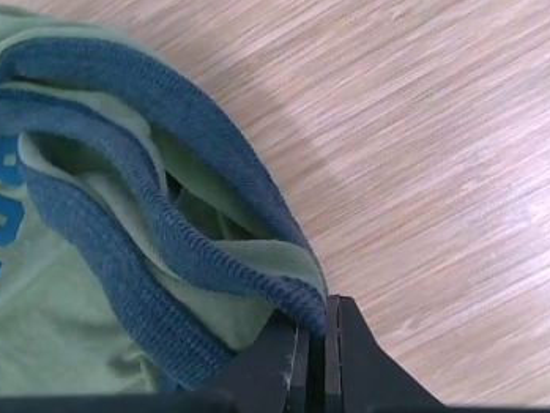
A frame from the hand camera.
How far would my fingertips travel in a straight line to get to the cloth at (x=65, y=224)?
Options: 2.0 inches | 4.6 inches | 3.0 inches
3.0 inches
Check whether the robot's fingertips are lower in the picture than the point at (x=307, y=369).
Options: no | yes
no
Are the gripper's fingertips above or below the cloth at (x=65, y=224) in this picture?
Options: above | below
below
